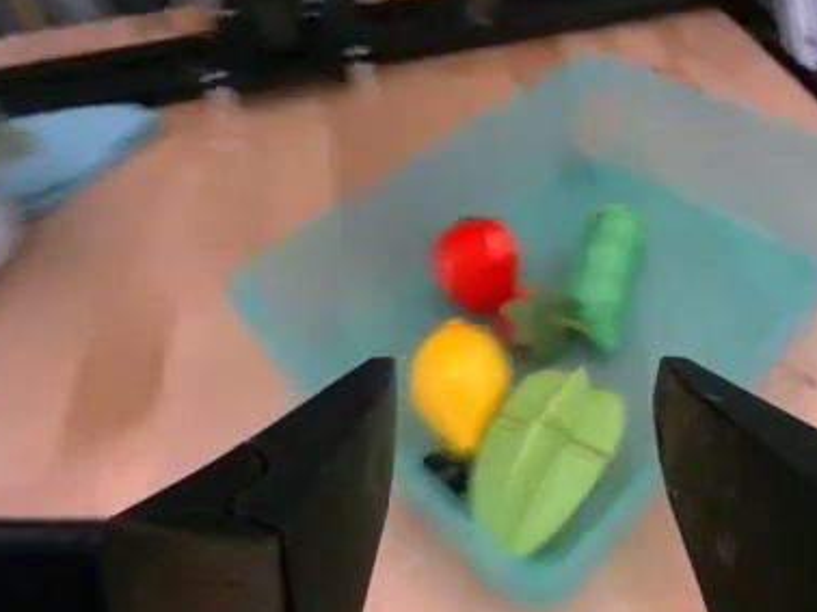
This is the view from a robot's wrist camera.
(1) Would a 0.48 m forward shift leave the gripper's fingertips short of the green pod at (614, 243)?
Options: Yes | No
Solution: No
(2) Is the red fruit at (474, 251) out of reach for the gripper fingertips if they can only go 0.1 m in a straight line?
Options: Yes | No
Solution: Yes
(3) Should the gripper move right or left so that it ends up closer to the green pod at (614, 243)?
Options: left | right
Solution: right
